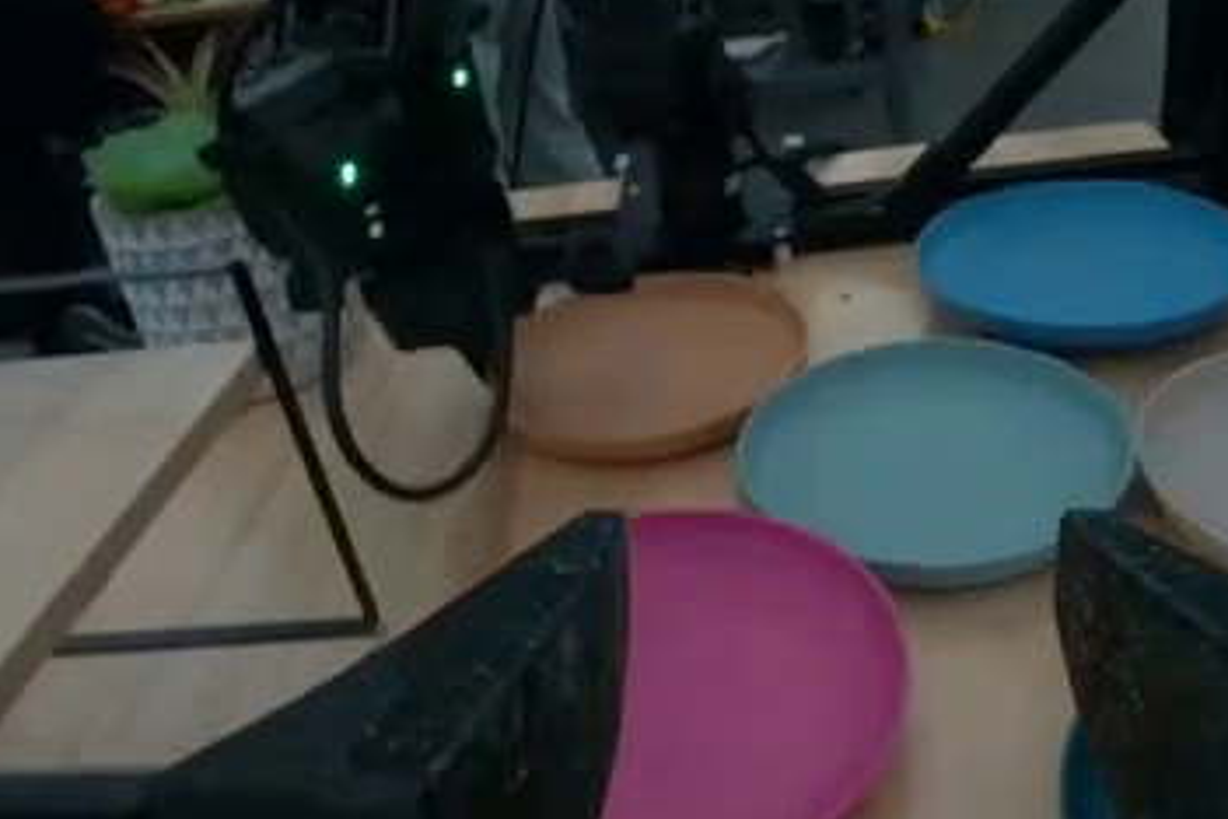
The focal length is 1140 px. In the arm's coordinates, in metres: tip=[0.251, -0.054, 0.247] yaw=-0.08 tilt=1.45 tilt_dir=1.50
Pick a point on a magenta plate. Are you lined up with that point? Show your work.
Magenta plate: pixel (736, 698)
Going straight down, the gripper lands: below the image
Error right in the image ≈ -0.039 m
Error up in the image ≈ 0.242 m
Image right, in the arm's axes = (cos(yaw), sin(yaw)) = (cos(-0.08), sin(-0.08)) = (0.997, -0.080)
Image up, in the arm's axes = (-sin(yaw), cos(yaw)) = (0.080, 0.997)
Move = error right × image right + error up × image up = -0.039 × (0.997, -0.080) + 0.242 × (0.080, 0.997) = (-0.020, 0.244) m
New position = tip + move = (0.251, -0.054) + (-0.020, 0.244) = (0.231, 0.190) m
Distance to move = √((-0.020)² + 0.244²) = 0.245 m
Lined up (within 0.02 m)? 0.245 ≥ 0.02, so no
